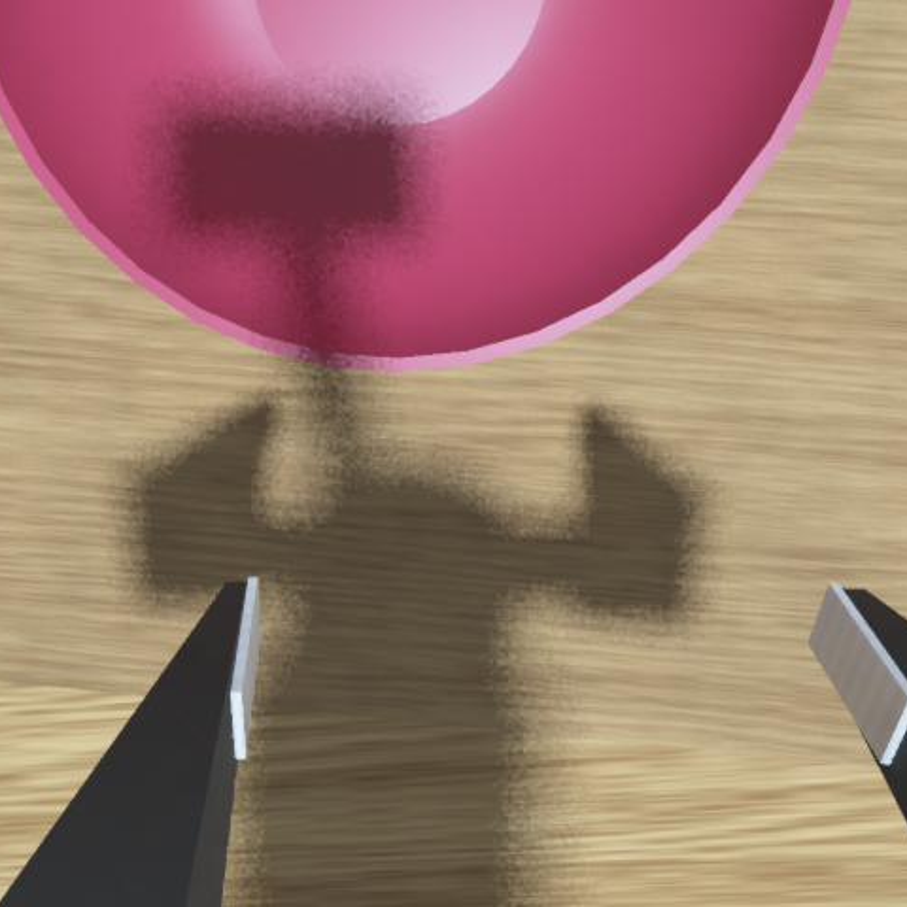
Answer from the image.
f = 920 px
(1) How far left or right should I steer the arm to line up with the spot at (787, 730)?
Solution: About 10.1 cm right, I think.
(2) Quick one: fingertip distance to the spot at (700, 603)?
Solution: 15.6 cm in a straight line.
(3) How far do I need to slide sideways to line up with the spot at (329, 274)?
Solution: I'd say 3.0 cm left.
(4) In the direction the gripper is pointing, how far off is the spot at (329, 274)?
Solution: Something like 11.4 cm.
(5) Along the approach direction, how far is the spot at (787, 730) past the fingertips?
Solution: Estimated 9.3 cm.
